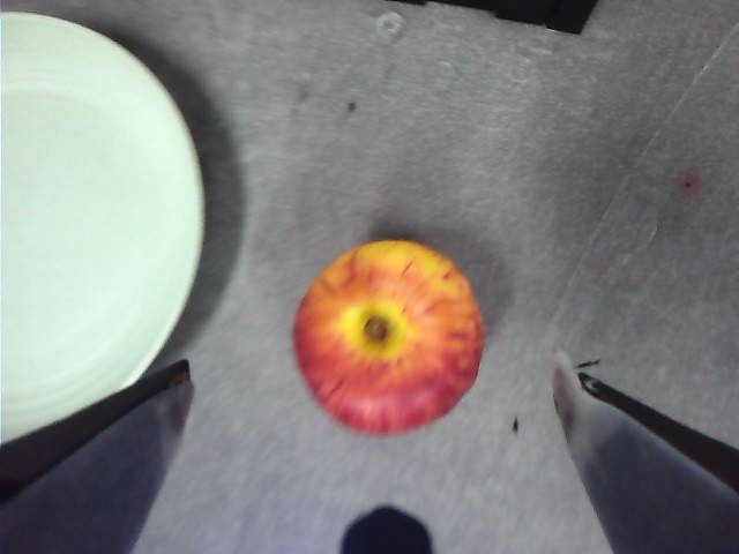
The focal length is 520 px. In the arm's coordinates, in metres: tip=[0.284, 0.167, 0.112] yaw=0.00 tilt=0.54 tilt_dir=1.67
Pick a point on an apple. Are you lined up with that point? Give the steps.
Apple: at (388, 335)
Going straight down, the gripper lands at: (383, 372)
Error right in the image ~ 0.001 m
Error up in the image ~ 0.012 m
Image right, in the arm's axes = (cos(yaw), sin(yaw)) = (cos(0.00), sin(0.00)) = (1.000, 0.000)
Image up, in the arm's axes = (-sin(yaw), cos(yaw)) = (0.000, 1.000)
Move = error right * image right + error up * image up = 0.001 * (1.000, 0.000) + 0.012 * (0.000, 1.000) = (0.001, 0.012) m
Target = tip + move = (0.284, 0.167) + (0.001, 0.012) = (0.285, 0.179) m
Length of the move = sqrt(0.001**2 + 0.012**2) = 0.012 m
Lined up (within 0.02 m)? 0.012 < 0.02, so yes
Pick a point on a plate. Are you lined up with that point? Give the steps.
Plate: at (104, 187)
Going straight down, the gripper lands at: (383, 372)
Error right in the image ~ -0.136 m
Error up in the image ~ 0.083 m
Image right, in the arm's axes = (cos(yaw), sin(yaw)) = (cos(0.00), sin(0.00)) = (1.000, 0.000)
Image up, in the arm's axes = (-sin(yaw), cos(yaw)) = (0.000, 1.000)
Move = error right * image right + error up * image up = -0.136 * (1.000, 0.000) + 0.083 * (0.000, 1.000) = (-0.136, 0.083) m
Target = tip + move = (0.284, 0.167) + (-0.136, 0.083) = (0.148, 0.250) m
Length of the move = sqrt((-0.136)**2 + 0.083**2) = 0.159 m
Lined up (within 0.02 m)? 0.159 >= 0.02, so no
